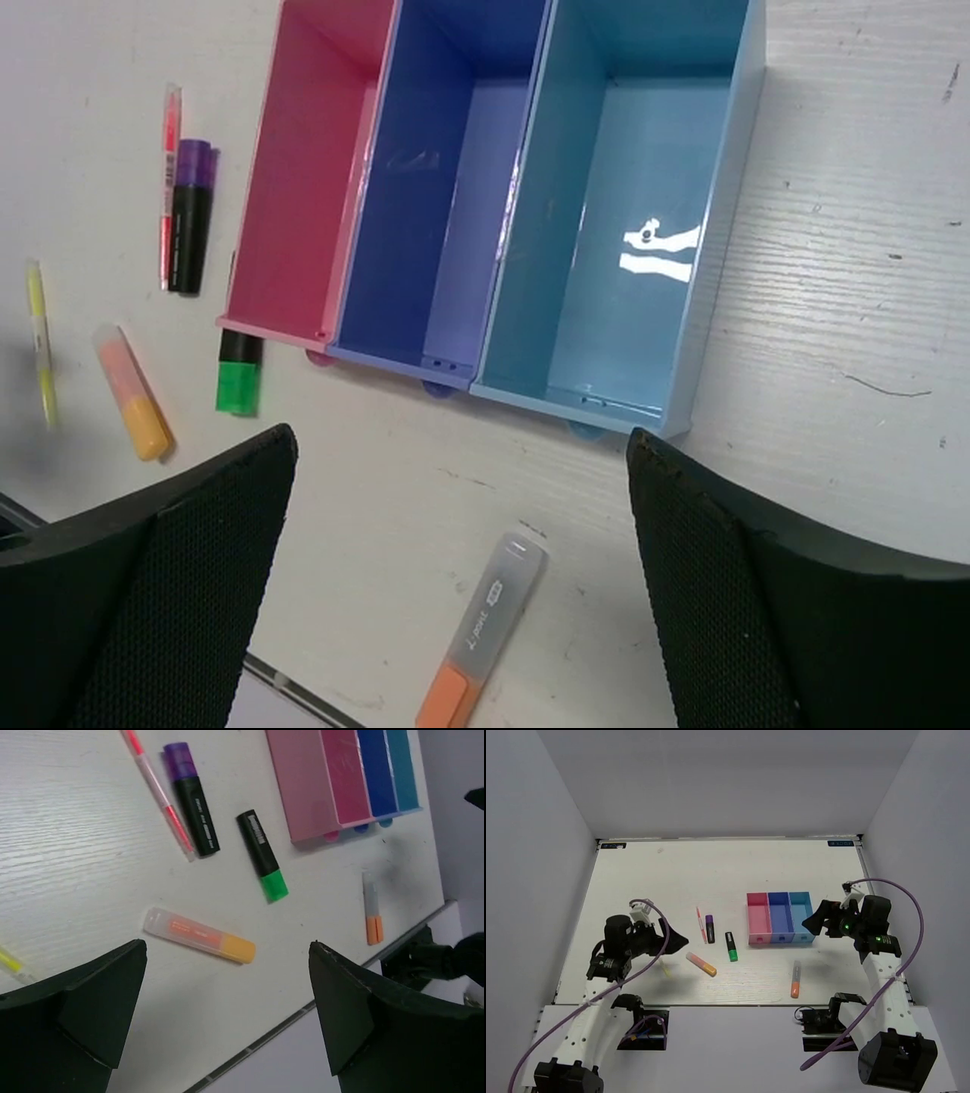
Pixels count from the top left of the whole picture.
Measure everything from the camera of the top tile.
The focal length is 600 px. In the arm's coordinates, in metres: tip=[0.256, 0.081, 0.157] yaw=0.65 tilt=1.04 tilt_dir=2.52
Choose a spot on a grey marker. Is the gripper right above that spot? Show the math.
Grey marker: at (485, 637)
Going straight down, the gripper lands at: (587, 434)
Gap right in the image: about -0.065 m
Gap up in the image: about -0.104 m
Image right, in the arm's axes = (cos(yaw), sin(yaw)) = (cos(0.65), sin(0.65)) = (0.796, 0.605)
Image up, in the arm's axes = (-sin(yaw), cos(yaw)) = (-0.605, 0.796)
Move = gap right * image right + gap up * image up = -0.065 * (0.796, 0.605) + (-0.104) * (-0.605, 0.796) = (0.011, -0.122) m
New position = tip + move = (0.256, 0.081) + (0.011, -0.122) = (0.267, -0.041) m
Distance to move = sqrt(0.011^2 + (-0.122)^2) = 0.122 m
Lined up (within 0.02 m)? 0.122 >= 0.02, so no
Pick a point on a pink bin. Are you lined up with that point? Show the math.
Pink bin: at (312, 183)
Going straight down, the gripper lands at: (587, 434)
Gap right in the image: about -0.159 m
Gap up in the image: about 0.137 m
Image right, in the arm's axes = (cos(yaw), sin(yaw)) = (cos(0.65), sin(0.65)) = (0.796, 0.605)
Image up, in the arm's axes = (-sin(yaw), cos(yaw)) = (-0.605, 0.796)
Move = gap right * image right + gap up * image up = -0.159 * (0.796, 0.605) + 0.137 * (-0.605, 0.796) = (-0.209, 0.013) m
New position = tip + move = (0.256, 0.081) + (-0.209, 0.013) = (0.047, 0.094) m
Distance to move = sqrt((-0.209)^2 + 0.013^2) = 0.209 m
Lined up (within 0.02 m)? 0.209 >= 0.02, so no
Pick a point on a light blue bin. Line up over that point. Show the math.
Light blue bin: at (637, 198)
Going straight down, the gripper lands at: (587, 434)
Gap right in the image: about 0.015 m
Gap up in the image: about 0.109 m
Image right, in the arm's axes = (cos(yaw), sin(yaw)) = (cos(0.65), sin(0.65)) = (0.796, 0.605)
Image up, in the arm's axes = (-sin(yaw), cos(yaw)) = (-0.605, 0.796)
Move = gap right * image right + gap up * image up = 0.015 * (0.796, 0.605) + 0.109 * (-0.605, 0.796) = (-0.054, 0.096) m
New position = tip + move = (0.256, 0.081) + (-0.054, 0.096) = (0.202, 0.177) m
Distance to move = sqrt((-0.054)^2 + 0.096^2) = 0.110 m
Lined up to begin with (within 0.02 m)? 0.110 >= 0.02, so no
